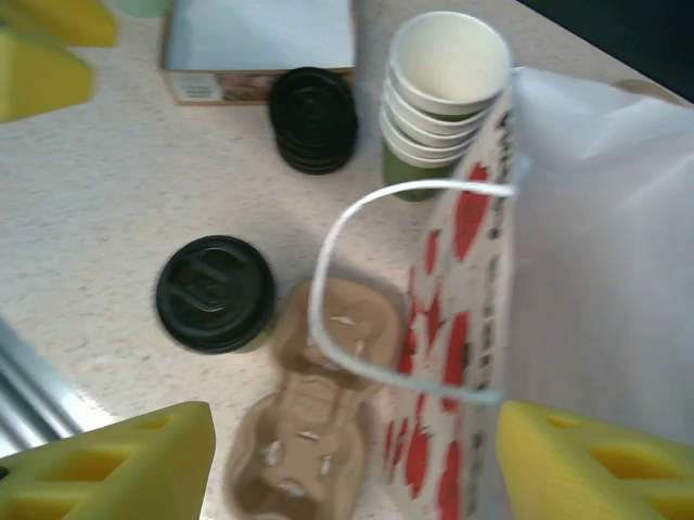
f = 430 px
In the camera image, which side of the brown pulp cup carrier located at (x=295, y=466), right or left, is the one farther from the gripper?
left

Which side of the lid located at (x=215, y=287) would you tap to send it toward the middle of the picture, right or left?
left

